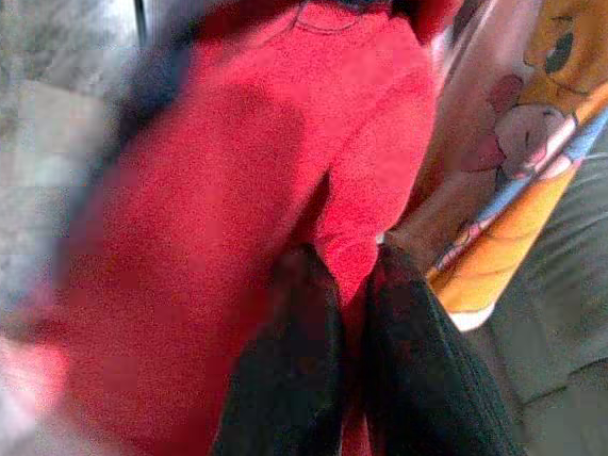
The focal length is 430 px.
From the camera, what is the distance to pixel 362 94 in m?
0.086

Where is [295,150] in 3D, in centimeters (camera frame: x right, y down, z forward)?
(-0.2, -1.6, 8.8)

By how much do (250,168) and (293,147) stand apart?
1.0cm

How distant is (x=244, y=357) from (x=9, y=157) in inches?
42.10

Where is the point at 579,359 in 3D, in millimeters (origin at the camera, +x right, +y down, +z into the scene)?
(331, 158, 504)

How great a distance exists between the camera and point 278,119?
8.9 cm

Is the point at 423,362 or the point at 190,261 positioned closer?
the point at 423,362

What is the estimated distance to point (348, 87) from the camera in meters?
0.086

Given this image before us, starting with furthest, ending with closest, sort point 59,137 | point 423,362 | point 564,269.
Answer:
point 59,137 → point 564,269 → point 423,362

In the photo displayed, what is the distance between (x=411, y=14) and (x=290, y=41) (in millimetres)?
27

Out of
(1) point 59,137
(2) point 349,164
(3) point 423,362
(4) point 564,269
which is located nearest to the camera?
(3) point 423,362

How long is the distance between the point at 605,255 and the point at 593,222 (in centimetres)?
4.2

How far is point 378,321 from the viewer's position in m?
0.068

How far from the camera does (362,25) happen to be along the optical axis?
0.087 m

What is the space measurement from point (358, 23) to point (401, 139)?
0.082 ft

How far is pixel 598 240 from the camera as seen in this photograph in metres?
0.478

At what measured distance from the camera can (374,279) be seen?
0.077 m

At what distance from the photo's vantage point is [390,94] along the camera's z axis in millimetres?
87

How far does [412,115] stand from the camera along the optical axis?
0.088 metres

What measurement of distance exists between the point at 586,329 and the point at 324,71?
53.3 cm

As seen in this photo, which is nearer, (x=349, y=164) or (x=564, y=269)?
(x=349, y=164)

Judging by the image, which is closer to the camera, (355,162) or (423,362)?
(423,362)

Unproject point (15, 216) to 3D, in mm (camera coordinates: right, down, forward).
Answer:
(-565, -22, 834)
